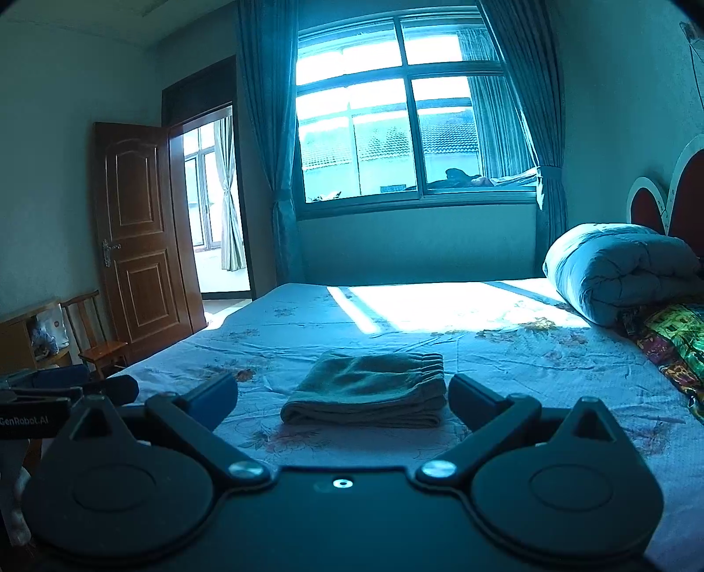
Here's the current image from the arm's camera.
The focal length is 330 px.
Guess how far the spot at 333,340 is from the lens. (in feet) approximately 3.1 feet
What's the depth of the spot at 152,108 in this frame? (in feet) approximately 7.0 feet
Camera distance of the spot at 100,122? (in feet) approximately 5.3 feet
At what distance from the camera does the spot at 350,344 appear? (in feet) approximately 3.0 feet
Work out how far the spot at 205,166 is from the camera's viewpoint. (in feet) approximately 12.9 feet
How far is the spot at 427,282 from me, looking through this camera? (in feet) approximately 6.4 feet
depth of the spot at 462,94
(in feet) approximately 6.0 feet
